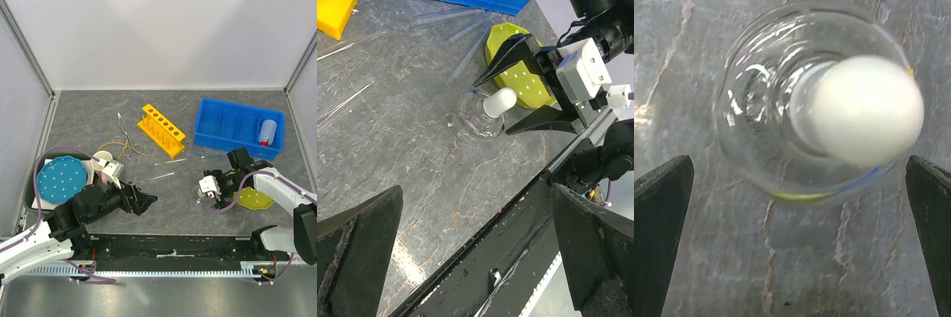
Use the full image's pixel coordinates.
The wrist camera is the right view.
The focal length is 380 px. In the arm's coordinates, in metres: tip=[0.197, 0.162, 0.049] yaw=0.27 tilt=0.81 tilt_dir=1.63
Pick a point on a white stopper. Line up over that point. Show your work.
White stopper: at (861, 111)
Spot straight below the gripper: (781, 152)
Gap right in the picture ≈ 0.000 m
Gap up in the picture ≈ 0.028 m
Picture right, in the arm's axes = (cos(yaw), sin(yaw)) = (cos(0.27), sin(0.27)) = (0.964, 0.267)
Picture up, in the arm's axes = (-sin(yaw), cos(yaw)) = (-0.267, 0.964)
Move = gap right × picture right + gap up × picture up = 0.000 × (0.964, 0.267) + 0.028 × (-0.267, 0.964) = (-0.007, 0.027) m
Target = tip + move = (0.197, 0.162) + (-0.007, 0.027) = (0.190, 0.189) m
Distance to move = √((-0.007)² + 0.027²) = 0.028 m
Lined up before the move (within 0.02 m)? 0.028 ≥ 0.02, so no
